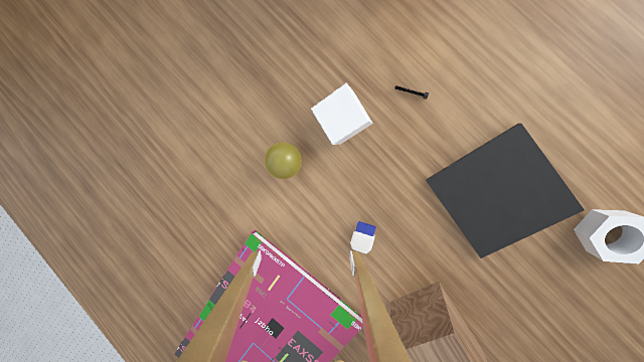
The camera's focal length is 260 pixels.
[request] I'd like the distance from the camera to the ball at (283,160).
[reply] Looks like 25.6cm.
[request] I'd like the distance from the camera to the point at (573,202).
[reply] Looks like 22.1cm.
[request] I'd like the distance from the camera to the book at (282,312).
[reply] Looks like 31.7cm.
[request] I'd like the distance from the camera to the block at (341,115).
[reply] Looks like 23.1cm.
